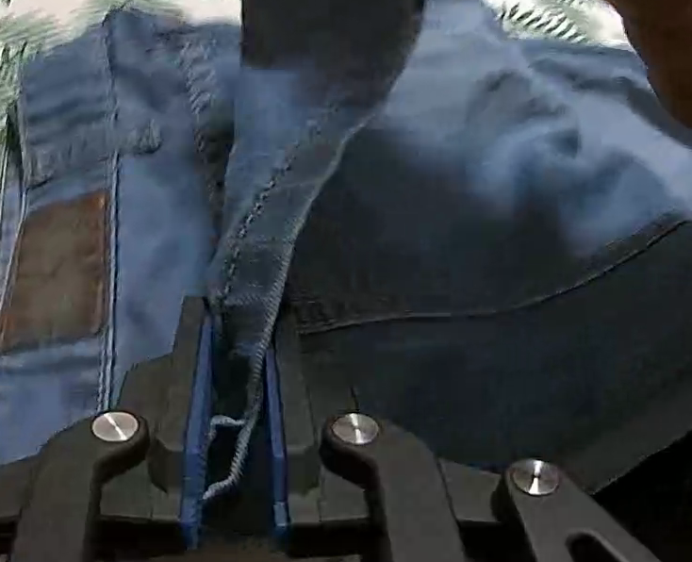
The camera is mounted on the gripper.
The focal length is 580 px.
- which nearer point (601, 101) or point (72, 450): point (72, 450)
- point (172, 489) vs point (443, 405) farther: point (443, 405)
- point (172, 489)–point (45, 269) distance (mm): 131
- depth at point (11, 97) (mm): 241
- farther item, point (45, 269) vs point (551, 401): point (45, 269)
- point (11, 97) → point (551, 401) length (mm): 267
